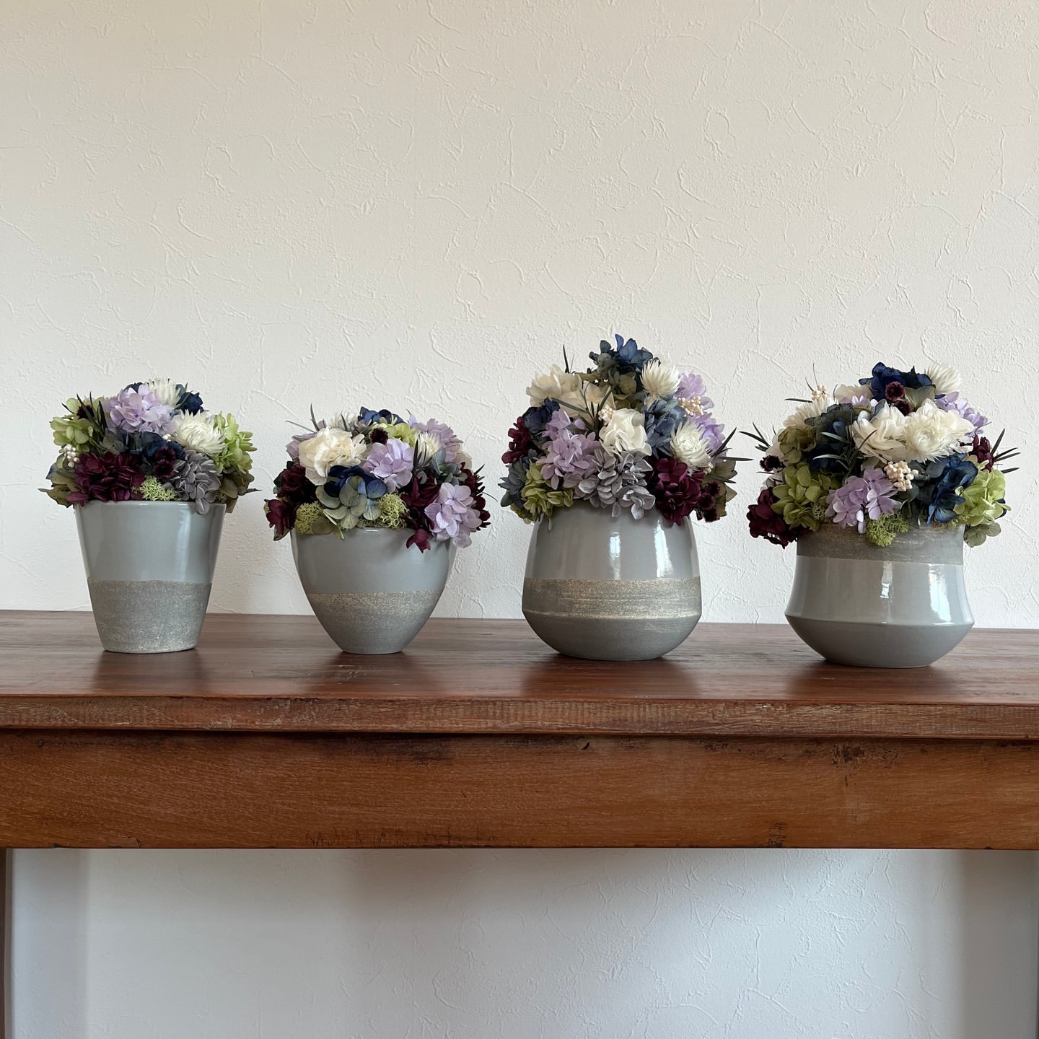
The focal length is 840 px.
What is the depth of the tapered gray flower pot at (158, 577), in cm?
74.8
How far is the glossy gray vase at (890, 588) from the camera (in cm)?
74.7
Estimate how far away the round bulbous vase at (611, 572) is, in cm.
76.7
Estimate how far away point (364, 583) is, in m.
0.752
